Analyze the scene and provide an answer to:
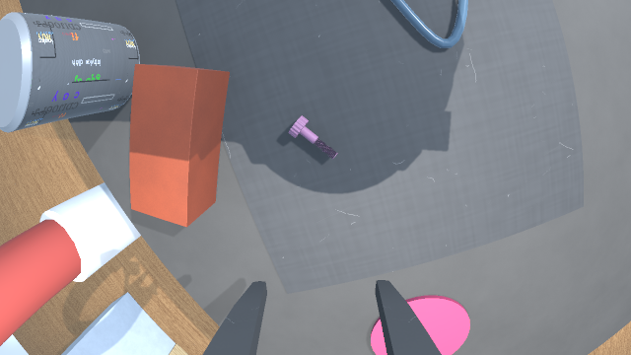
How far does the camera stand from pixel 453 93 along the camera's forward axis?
18.5 cm

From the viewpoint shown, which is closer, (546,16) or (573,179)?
(546,16)

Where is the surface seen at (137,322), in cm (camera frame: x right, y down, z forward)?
(-90.2, 73.7, 126.7)

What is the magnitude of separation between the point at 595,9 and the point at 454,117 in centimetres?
16.4

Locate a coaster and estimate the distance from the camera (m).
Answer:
(436,319), 0.234 m

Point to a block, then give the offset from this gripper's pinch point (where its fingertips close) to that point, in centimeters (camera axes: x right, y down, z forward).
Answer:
[175,140], offset (-8.5, -6.4, 5.6)

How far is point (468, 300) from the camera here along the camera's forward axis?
229 mm

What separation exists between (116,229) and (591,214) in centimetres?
48.7

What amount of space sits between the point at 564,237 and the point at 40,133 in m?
1.91

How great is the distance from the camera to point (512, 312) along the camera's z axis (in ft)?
0.75

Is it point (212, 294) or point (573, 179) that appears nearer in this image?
point (573, 179)

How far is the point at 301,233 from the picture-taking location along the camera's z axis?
0.748 ft

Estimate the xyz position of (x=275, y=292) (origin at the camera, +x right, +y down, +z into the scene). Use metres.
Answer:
(-0.034, 0.098, 0.249)

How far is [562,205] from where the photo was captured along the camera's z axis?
194mm

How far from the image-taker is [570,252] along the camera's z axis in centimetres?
20.5

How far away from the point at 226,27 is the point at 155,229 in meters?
0.18

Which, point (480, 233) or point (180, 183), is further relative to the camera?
point (480, 233)

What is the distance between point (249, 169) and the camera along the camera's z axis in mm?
219

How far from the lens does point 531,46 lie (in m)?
0.17

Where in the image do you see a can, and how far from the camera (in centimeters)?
[62,68], 13.0 centimeters

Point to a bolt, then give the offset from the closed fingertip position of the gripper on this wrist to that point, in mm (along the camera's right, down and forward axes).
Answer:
[311, 136], offset (-5, -68, 82)
